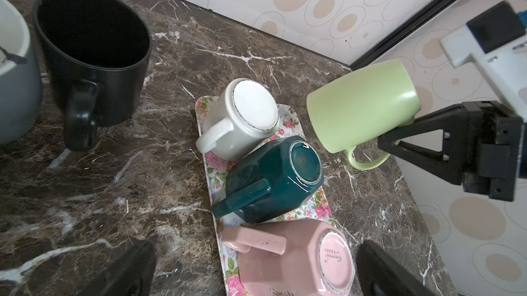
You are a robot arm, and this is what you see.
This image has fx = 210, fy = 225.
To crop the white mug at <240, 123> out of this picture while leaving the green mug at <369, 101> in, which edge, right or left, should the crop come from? left
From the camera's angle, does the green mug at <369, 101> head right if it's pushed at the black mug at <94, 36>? no
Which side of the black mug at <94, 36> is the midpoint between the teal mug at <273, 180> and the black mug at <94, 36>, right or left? right
